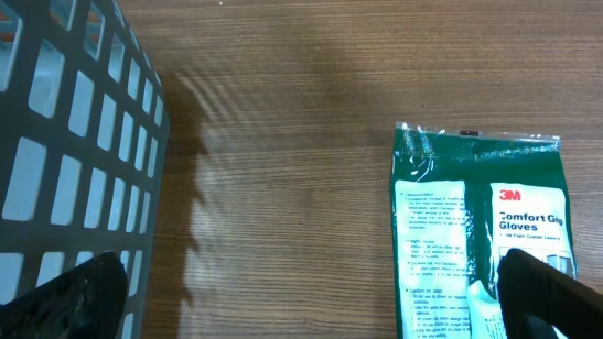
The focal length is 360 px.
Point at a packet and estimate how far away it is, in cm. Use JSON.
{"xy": [480, 199], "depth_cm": 26.6}
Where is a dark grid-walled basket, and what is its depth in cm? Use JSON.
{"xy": [65, 121], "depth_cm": 14.2}
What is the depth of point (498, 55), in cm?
31.8
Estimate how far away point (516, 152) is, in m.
0.29
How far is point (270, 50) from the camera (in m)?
0.32
